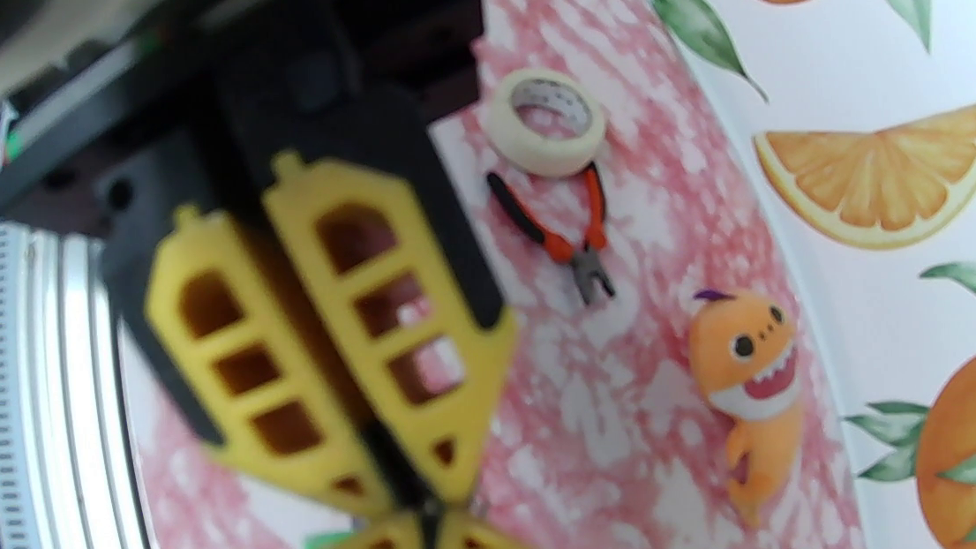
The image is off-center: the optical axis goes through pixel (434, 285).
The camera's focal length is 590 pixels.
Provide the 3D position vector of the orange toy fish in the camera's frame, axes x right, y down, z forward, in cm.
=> [26.2, 7.4, 44.9]
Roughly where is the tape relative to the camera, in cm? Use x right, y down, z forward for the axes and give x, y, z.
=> [10.8, -8.9, 54.0]
